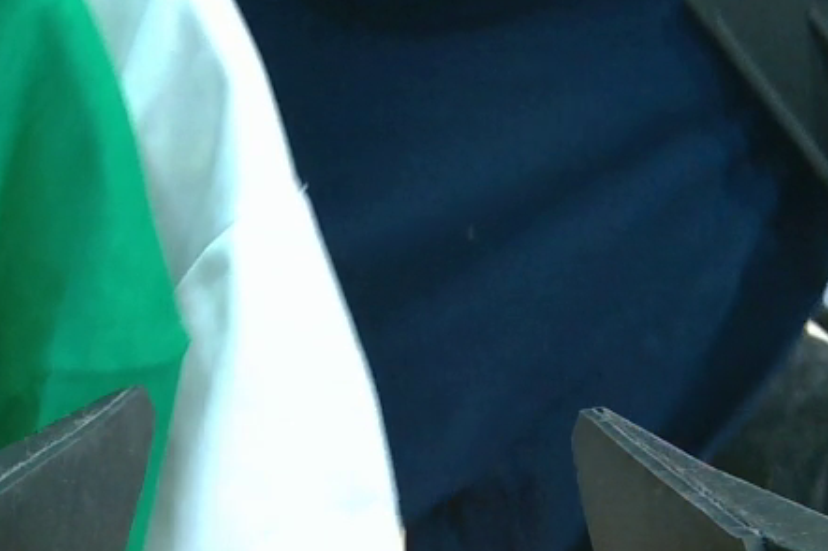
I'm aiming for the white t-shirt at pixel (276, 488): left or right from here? left
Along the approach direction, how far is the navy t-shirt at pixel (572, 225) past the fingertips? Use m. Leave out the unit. 0.12
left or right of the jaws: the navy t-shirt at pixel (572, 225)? right
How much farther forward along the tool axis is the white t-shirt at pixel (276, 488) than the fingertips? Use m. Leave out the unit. 0.03
